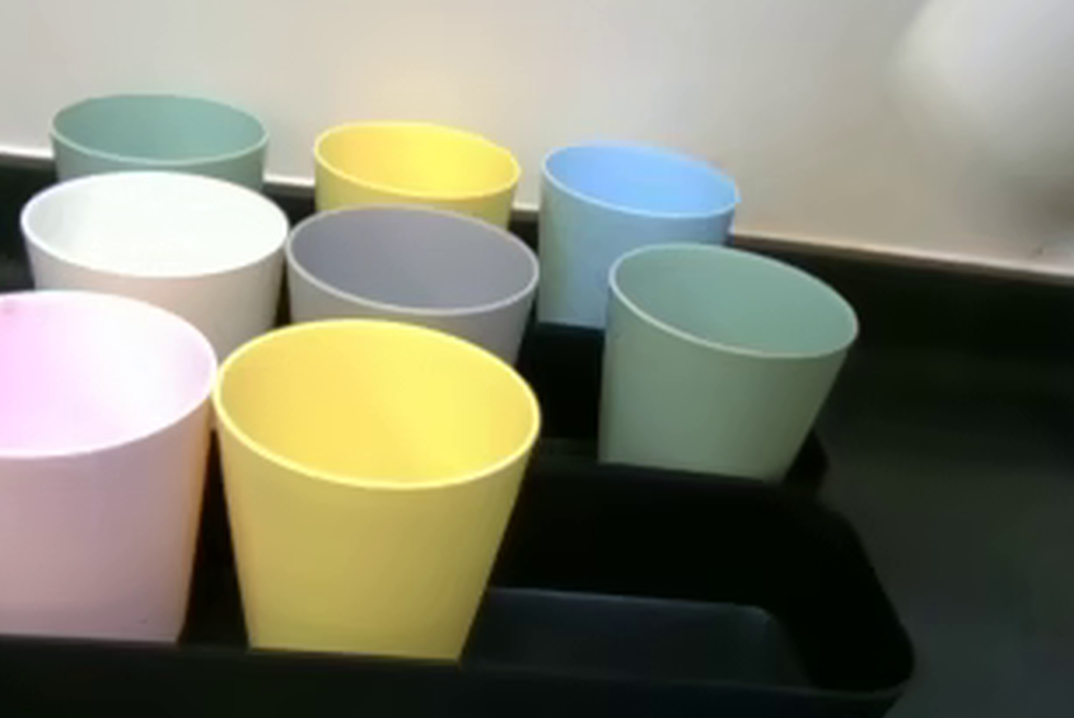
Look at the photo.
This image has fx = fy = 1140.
> Were the wrist camera rolled upside down about its lens axis, would the green cup near x=683, y=411 show up to the left or right of the pink cup near x=36, y=394? Return JSON.
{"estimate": "left"}
> Sweeping the yellow cup near x=379, y=415 away from the green cup near x=683, y=411 means moving it which way in the image, left or right? Return JSON.
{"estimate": "left"}
